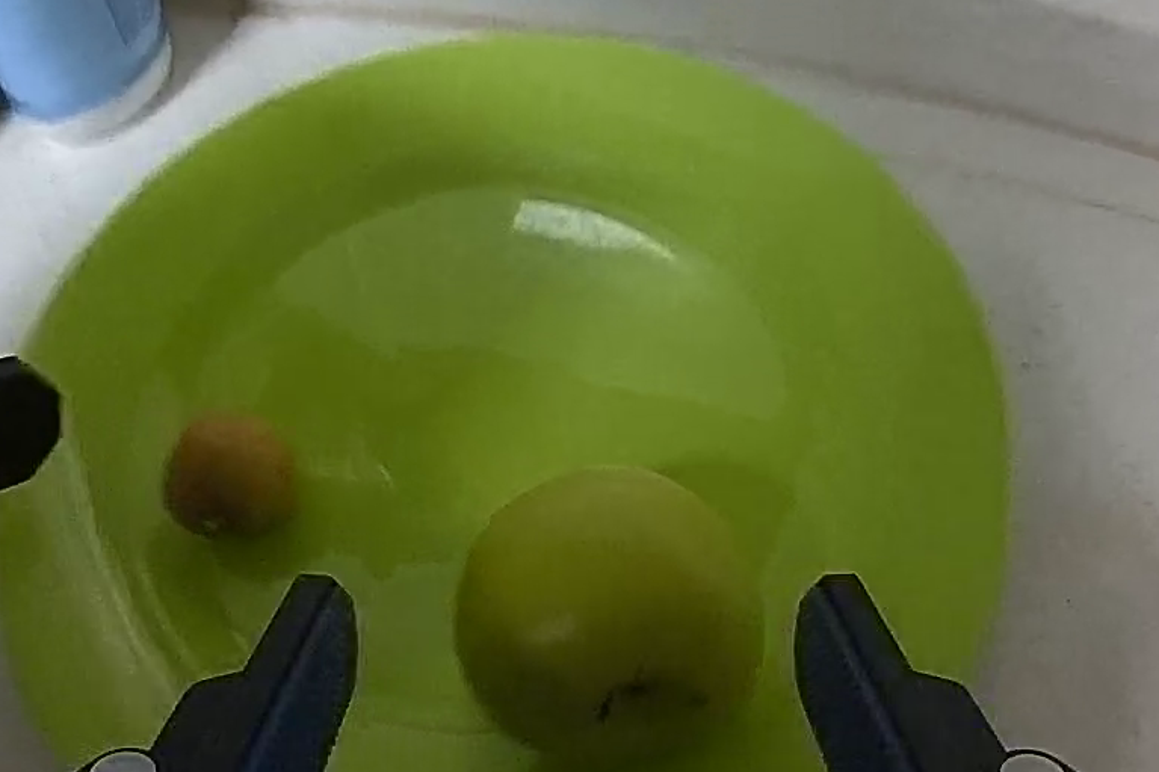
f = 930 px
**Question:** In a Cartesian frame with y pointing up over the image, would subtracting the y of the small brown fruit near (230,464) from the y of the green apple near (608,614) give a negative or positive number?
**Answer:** negative

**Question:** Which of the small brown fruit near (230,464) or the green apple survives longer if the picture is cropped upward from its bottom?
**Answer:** the small brown fruit

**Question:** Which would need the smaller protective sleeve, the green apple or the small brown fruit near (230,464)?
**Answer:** the small brown fruit

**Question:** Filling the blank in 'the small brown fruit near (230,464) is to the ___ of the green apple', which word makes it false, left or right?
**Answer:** right

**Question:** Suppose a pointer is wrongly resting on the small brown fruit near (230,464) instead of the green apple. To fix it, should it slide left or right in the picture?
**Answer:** right

